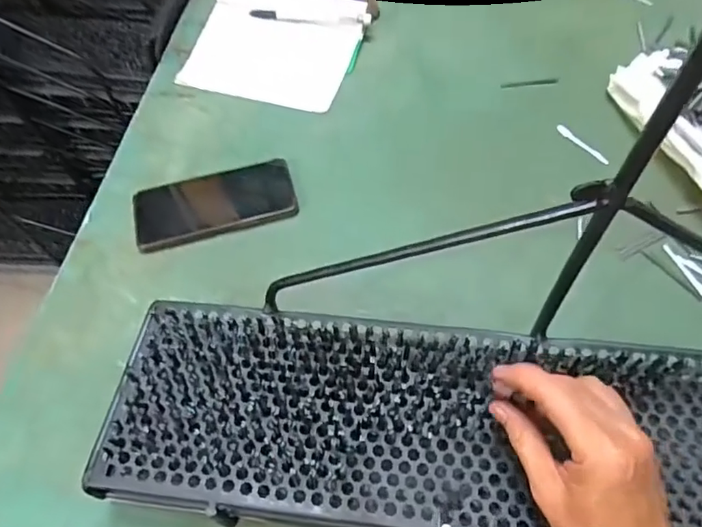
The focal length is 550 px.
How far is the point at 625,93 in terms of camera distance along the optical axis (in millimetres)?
595

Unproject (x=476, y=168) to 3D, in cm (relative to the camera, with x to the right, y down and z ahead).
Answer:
(13.8, -10.4, 60.1)

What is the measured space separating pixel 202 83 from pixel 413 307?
15.90 inches

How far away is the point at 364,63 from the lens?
0.69 metres

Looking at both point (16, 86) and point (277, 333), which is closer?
point (277, 333)

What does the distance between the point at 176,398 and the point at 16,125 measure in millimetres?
1022

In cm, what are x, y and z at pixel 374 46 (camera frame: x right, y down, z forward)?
(3.1, -27.7, 70.5)

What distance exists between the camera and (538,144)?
0.61 metres

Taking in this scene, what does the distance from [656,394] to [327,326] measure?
9.31 inches

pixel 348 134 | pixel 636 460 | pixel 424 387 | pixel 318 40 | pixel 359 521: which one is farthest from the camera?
pixel 318 40

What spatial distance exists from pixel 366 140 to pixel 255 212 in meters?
0.15

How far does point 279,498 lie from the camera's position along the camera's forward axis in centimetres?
35.3

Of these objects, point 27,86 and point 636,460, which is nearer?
point 636,460

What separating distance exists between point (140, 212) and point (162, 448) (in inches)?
11.04

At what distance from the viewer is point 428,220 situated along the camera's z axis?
0.56 m

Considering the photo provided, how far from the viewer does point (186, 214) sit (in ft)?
1.85

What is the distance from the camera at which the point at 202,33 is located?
71.8cm

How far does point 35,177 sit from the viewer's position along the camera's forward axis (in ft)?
4.06

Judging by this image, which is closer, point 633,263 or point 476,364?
point 476,364

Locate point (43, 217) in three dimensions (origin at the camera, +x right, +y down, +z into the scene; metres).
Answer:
(-0.695, -0.103, 1.259)

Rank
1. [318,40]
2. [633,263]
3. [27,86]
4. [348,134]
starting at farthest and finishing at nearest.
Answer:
[27,86]
[318,40]
[348,134]
[633,263]

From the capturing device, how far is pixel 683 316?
1.601ft

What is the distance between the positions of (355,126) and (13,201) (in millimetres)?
958
